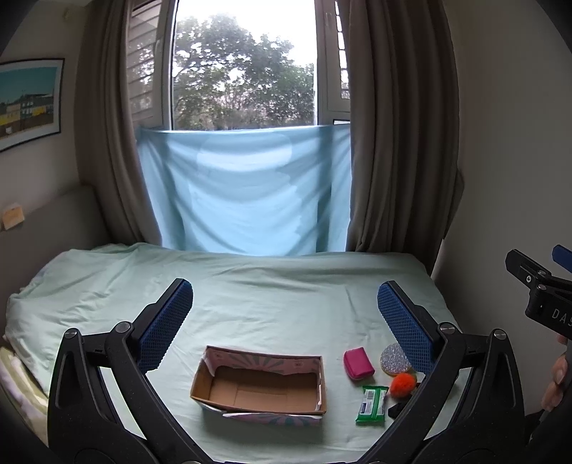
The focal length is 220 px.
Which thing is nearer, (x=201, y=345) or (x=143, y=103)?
(x=201, y=345)

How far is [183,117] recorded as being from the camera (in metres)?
1.10

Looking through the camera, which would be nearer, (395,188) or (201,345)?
(201,345)

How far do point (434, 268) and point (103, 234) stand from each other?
200.1 cm

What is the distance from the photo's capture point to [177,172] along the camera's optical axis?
1128mm

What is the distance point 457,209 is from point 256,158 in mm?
1025

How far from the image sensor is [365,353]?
529mm

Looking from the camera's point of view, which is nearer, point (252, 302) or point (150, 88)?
point (252, 302)

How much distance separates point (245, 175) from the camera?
3.617 ft

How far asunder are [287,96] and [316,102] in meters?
0.16

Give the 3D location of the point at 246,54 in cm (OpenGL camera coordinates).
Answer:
(-21.4, 93.5, -95.2)

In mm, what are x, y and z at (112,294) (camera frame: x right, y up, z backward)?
(-820, -347, -757)

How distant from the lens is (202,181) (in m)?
1.13

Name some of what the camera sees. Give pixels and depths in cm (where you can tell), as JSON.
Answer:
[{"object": "open cardboard box", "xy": [259, 387], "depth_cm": 47.1}, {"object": "orange pom-pom", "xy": [403, 384], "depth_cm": 38.3}, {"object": "green wipes pack", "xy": [372, 405]}, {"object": "pink pouch", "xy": [358, 363], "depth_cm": 50.1}, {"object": "glittery round disc", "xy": [395, 359], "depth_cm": 49.0}, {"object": "pale green sheet", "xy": [268, 296], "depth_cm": 83.8}]

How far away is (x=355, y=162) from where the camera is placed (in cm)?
86.8

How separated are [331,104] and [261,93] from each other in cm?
37.7

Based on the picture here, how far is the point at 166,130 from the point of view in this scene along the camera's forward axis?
3.663 feet

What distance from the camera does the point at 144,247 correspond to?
1119 mm
